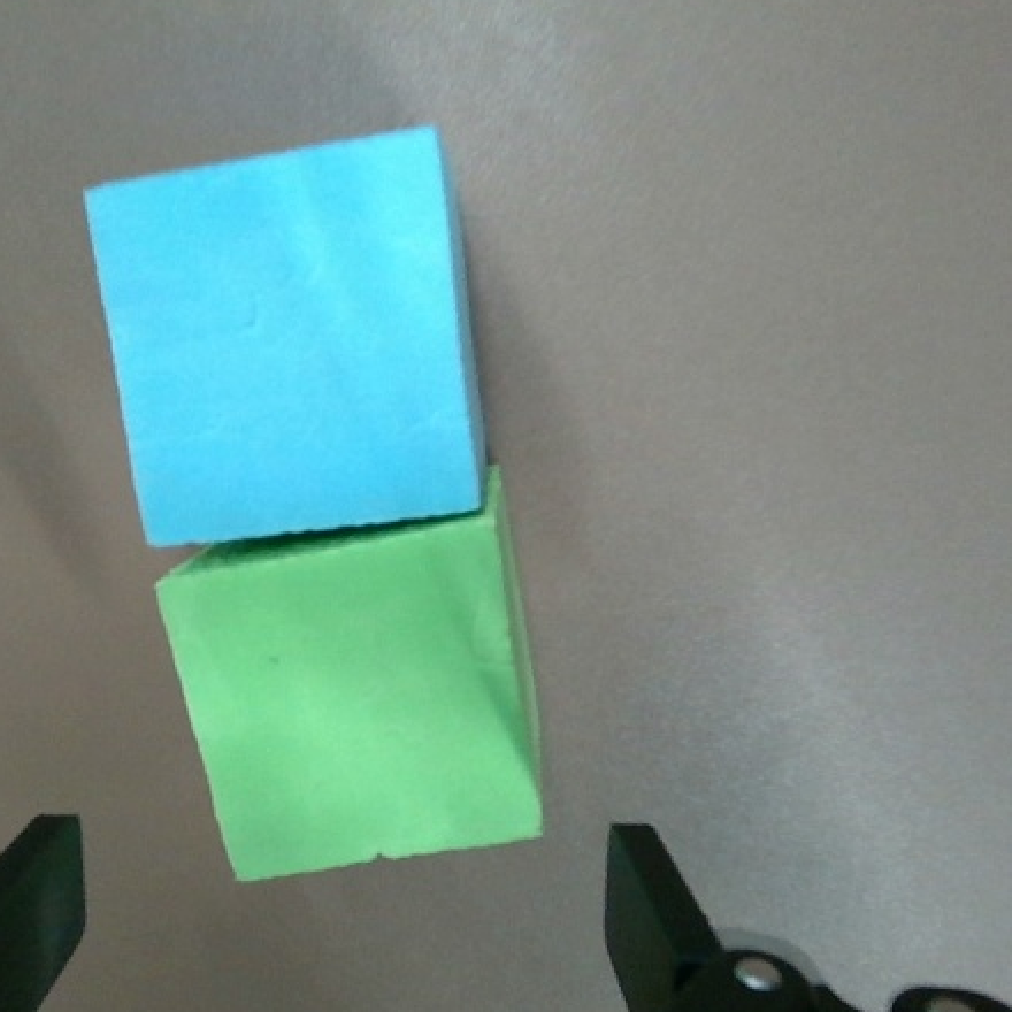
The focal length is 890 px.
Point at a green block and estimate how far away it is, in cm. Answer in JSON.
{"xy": [357, 677], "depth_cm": 15.7}
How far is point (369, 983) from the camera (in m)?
0.24
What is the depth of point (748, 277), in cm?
19.1
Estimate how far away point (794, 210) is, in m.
0.19
